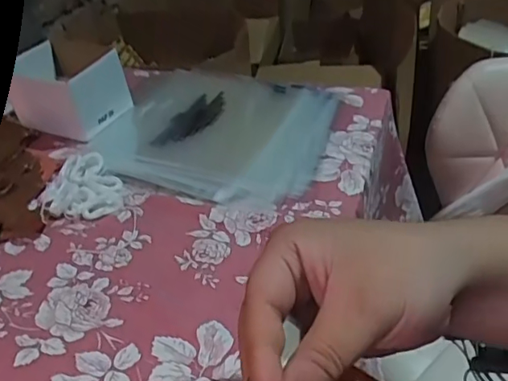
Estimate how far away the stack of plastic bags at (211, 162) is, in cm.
61.2
